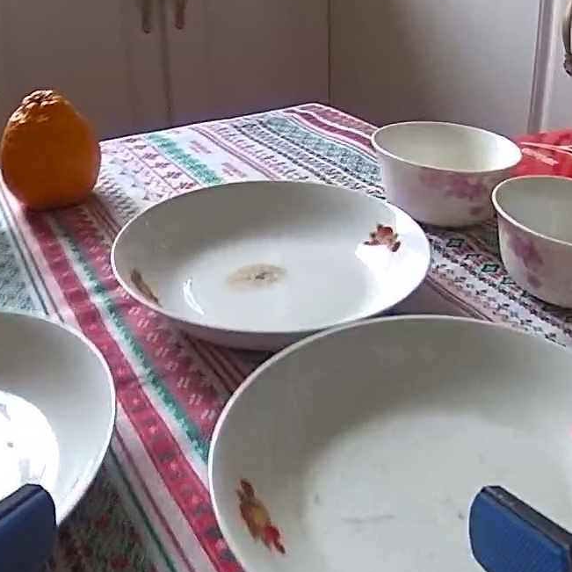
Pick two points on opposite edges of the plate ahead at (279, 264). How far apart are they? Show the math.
Actual size ≈ 17.5 cm
Edges: (112, 264), (428, 264)
Size in the image = 428 − 112 = 316 px
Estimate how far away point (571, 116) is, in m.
0.862
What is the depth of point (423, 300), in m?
0.375
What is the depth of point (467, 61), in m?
1.001
